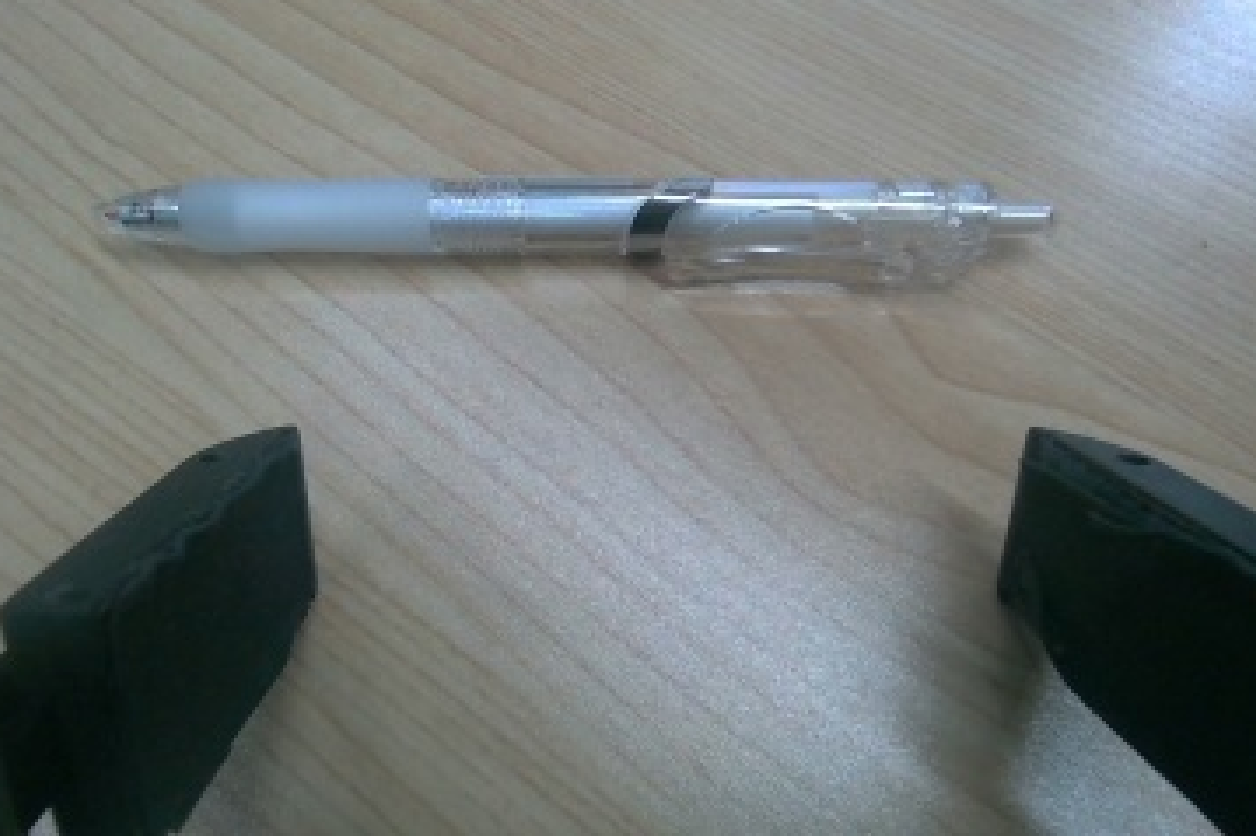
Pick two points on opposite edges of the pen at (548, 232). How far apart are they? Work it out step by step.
Actual span ≈ 14.4 cm
Opposite edges: (117, 232), (1033, 232)
Span in the image = 1033 - 117 = 916 px
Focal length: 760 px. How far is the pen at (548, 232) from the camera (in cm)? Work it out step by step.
Distance from the camera = focal length * actual span / span in the image = 760 * 14.4 / 916 = 11.9 cm
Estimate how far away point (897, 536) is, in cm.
10.2
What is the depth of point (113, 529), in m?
0.064
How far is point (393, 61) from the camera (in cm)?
14.5
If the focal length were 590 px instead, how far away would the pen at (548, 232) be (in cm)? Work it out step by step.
Distance from the camera = focal length * actual span / span in the image = 590 * 14.4 / 916 = 9.3 cm
